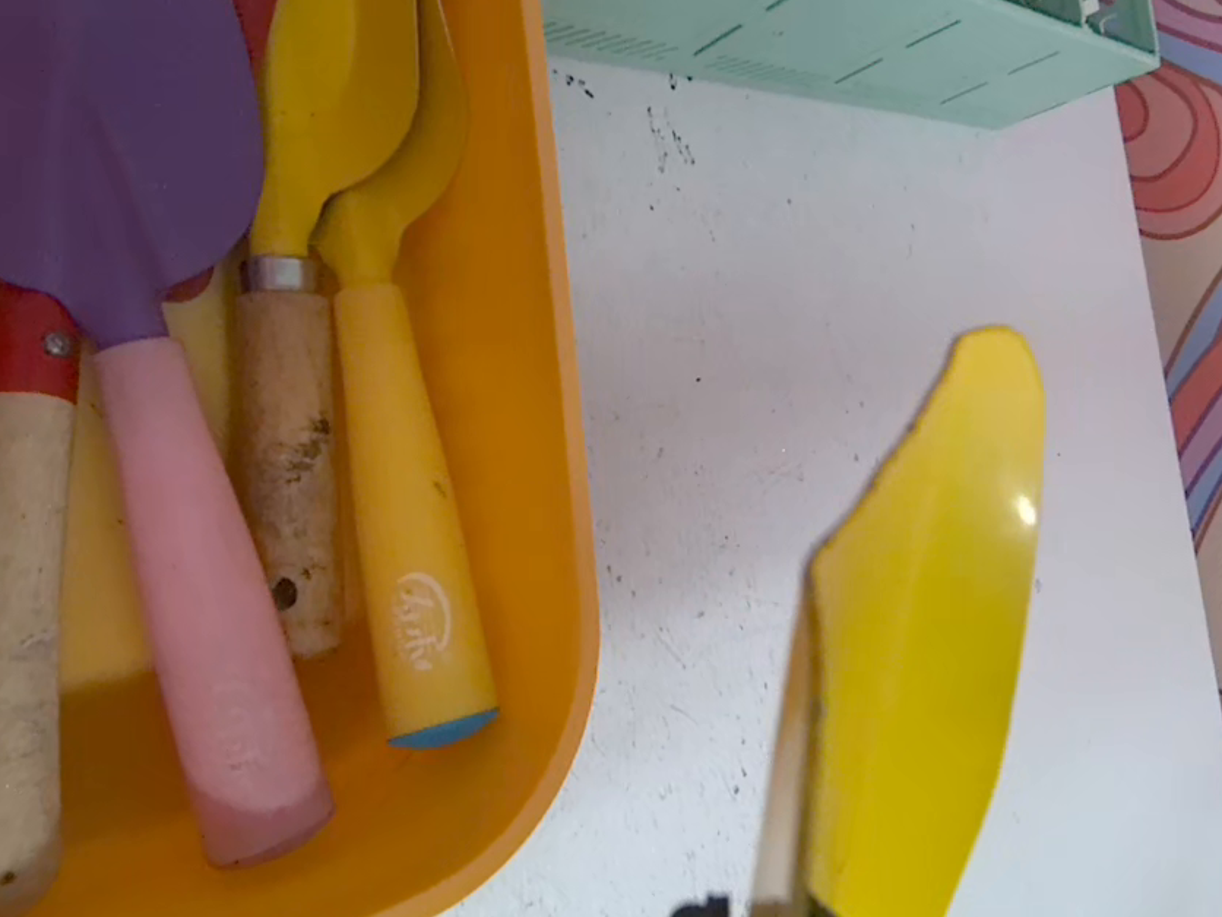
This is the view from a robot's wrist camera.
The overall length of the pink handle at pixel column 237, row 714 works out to 0.101 m.
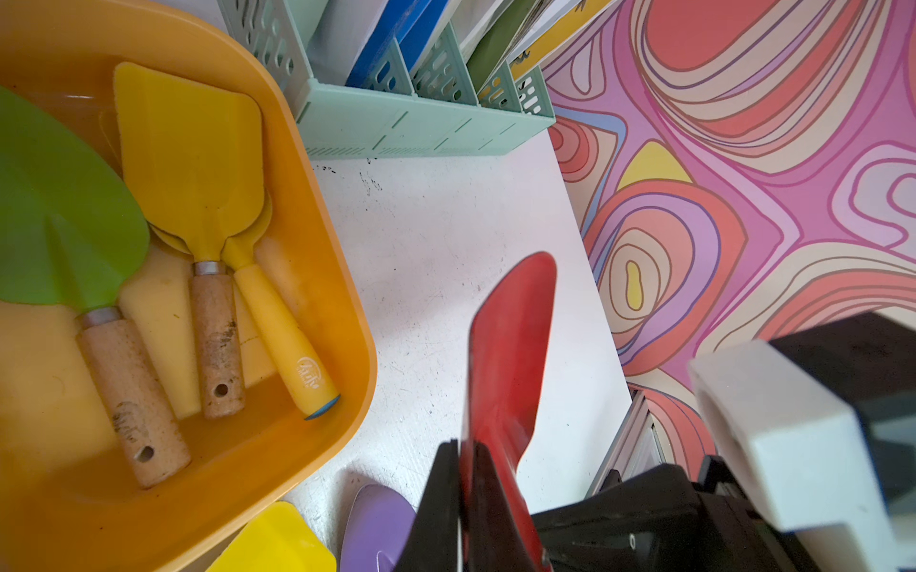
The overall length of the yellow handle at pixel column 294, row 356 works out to 0.101 m.
